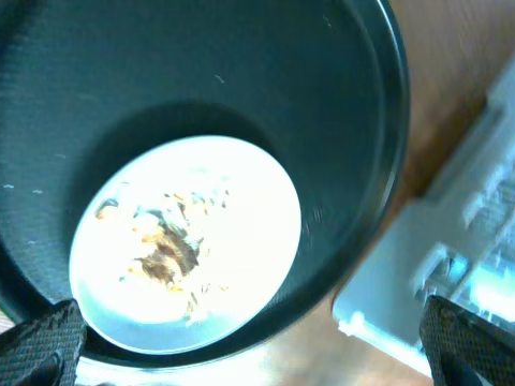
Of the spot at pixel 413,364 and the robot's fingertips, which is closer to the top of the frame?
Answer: The robot's fingertips
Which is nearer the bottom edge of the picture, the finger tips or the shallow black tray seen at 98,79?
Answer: The finger tips
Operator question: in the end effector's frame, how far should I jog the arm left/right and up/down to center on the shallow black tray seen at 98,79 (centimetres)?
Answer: Left: 9.6 centimetres, then up: 4.1 centimetres
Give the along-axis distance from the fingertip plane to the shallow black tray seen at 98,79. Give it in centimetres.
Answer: Approximately 15.1 centimetres
